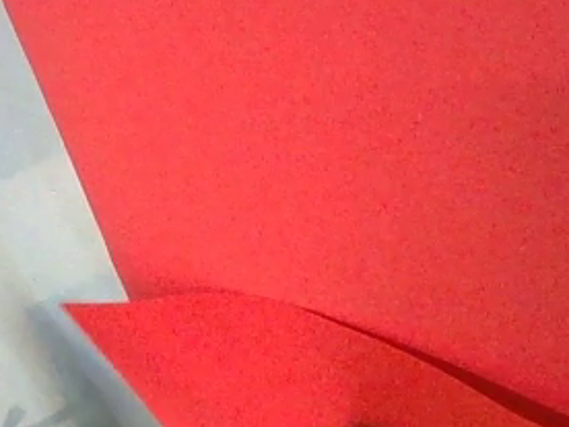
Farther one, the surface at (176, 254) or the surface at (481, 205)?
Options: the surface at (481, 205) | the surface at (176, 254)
the surface at (176, 254)
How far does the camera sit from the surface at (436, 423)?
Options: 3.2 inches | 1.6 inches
3.2 inches
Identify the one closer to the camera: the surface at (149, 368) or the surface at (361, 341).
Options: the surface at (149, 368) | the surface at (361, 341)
the surface at (361, 341)
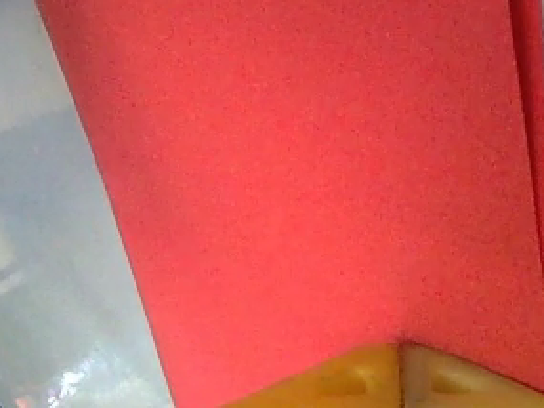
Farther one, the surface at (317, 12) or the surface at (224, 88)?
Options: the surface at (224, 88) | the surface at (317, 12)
the surface at (224, 88)
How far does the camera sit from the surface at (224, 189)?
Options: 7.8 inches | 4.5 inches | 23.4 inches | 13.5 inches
4.5 inches
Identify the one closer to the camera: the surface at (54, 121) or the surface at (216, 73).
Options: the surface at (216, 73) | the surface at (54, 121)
the surface at (216, 73)
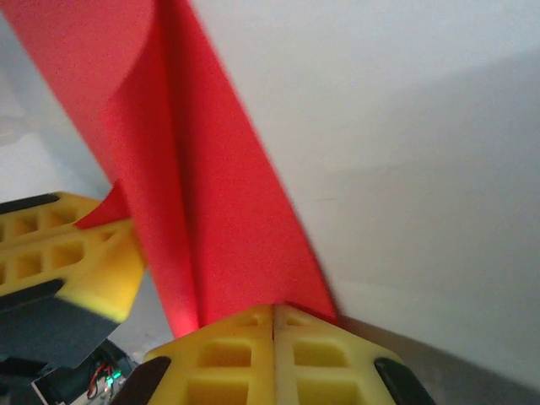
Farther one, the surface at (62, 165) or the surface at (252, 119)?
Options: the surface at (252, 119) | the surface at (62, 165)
the surface at (62, 165)
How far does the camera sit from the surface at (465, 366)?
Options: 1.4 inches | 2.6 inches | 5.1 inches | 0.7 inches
2.6 inches
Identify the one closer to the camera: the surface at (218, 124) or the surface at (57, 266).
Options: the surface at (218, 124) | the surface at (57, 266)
the surface at (218, 124)
